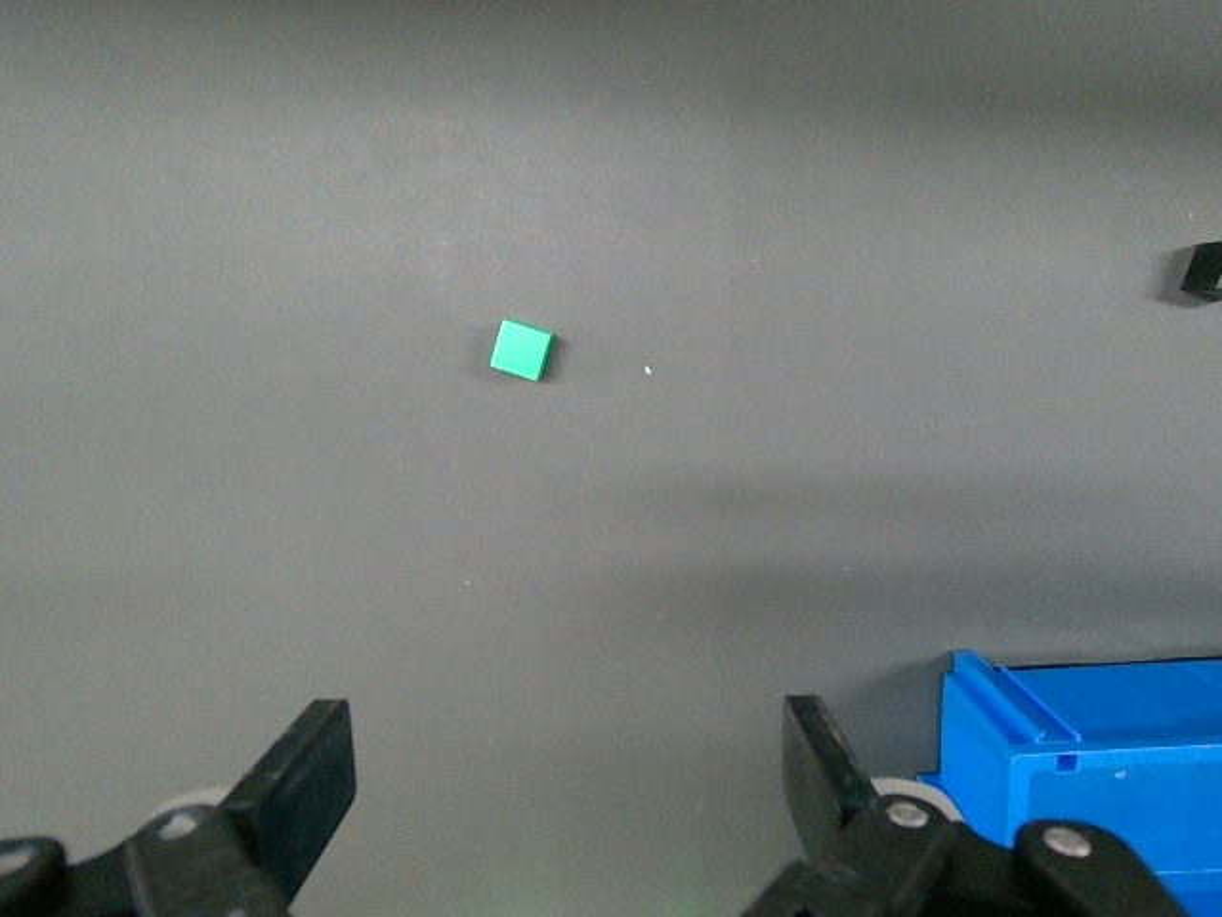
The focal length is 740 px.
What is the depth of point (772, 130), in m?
0.531
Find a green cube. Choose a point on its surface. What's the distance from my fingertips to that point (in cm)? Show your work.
Where the fingertips would meet: pixel (570, 746), depth ≈ 16.4 cm
Green cube: pixel (522, 350), depth ≈ 54.0 cm
Forward = object depth - fingertip depth = 54.0 - 16.4 = 37.6 cm
Right of the fingertips ≈ -5.9 cm
Down from the fingertips ≈ -14.7 cm
Distance = sqrt(forward^2 + right^2 + down^2) = sqrt(37.6^2 + (-5.9)^2 + (-14.7)^2) = 40.8 cm
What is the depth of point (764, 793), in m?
0.647
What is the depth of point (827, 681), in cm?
62.4
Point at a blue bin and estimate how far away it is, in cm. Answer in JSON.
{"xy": [1089, 757], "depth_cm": 47.3}
